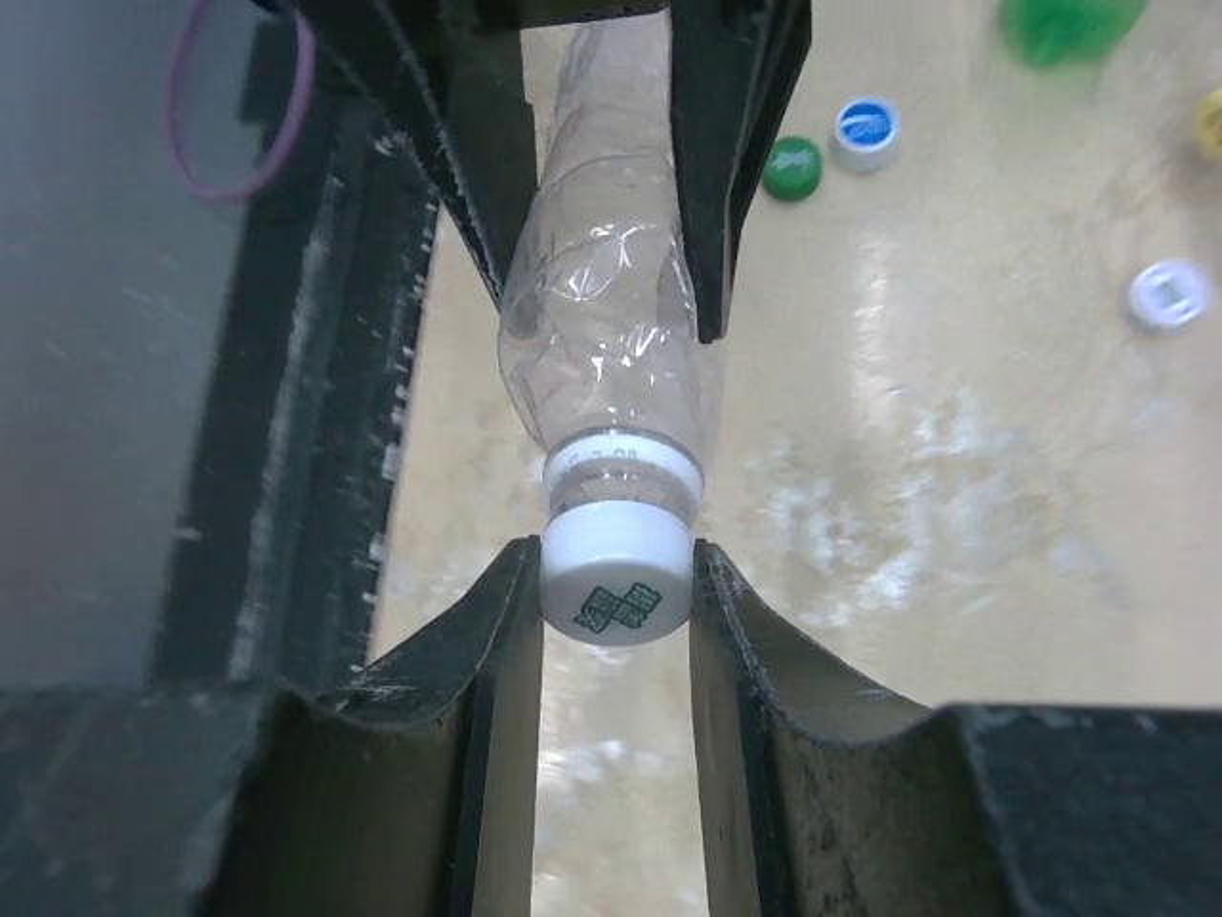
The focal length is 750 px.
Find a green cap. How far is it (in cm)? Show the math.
Location: (795, 161)
Edges: (786, 199), (801, 138)
Size in the image = √((801 - 786)² + (199 - 138)²) = 63 px
Real size ≈ 3.0 cm
Distance = focal length · real size / size in the image = 750 · 3.0 / 63 = 35.7 cm
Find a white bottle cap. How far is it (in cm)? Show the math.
Location: (867, 123)
Edges: (866, 98), (866, 170)
Size in the image = 170 - 98 = 72 px
Real size ≈ 3.4 cm
Distance = focal length · real size / size in the image = 750 · 3.4 / 72 = 35.4 cm
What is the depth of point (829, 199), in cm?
36.8
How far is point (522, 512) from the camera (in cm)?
36.2
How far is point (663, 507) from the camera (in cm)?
13.8
